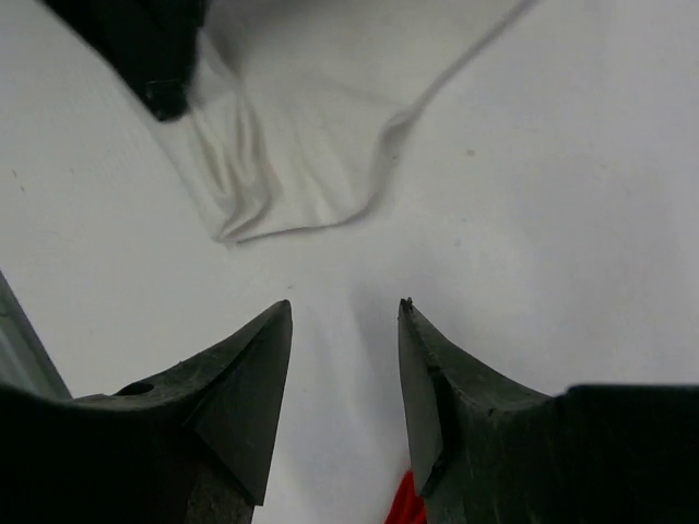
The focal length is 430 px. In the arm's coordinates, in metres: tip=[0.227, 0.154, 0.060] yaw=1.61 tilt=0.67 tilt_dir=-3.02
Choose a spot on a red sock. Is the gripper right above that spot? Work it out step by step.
Red sock: pixel (409, 507)
Going straight down, the gripper lands at: (355, 275)
Gap right in the picture: about 0.028 m
Gap up in the picture: about -0.118 m
Picture right, in the arm's axes = (cos(yaw), sin(yaw)) = (cos(1.61), sin(1.61)) = (-0.039, 0.999)
Picture up, in the arm's axes = (-sin(yaw), cos(yaw)) = (-0.999, -0.039)
Move = gap right * picture right + gap up * picture up = 0.028 * (-0.039, 0.999) + (-0.118) * (-0.999, -0.039) = (0.117, 0.033) m
New position = tip + move = (0.227, 0.154) + (0.117, 0.033) = (0.344, 0.187) m
Distance to move = sqrt(0.117^2 + 0.033^2) = 0.122 m
Lined up (within 0.02 m)? 0.122 >= 0.02, so no
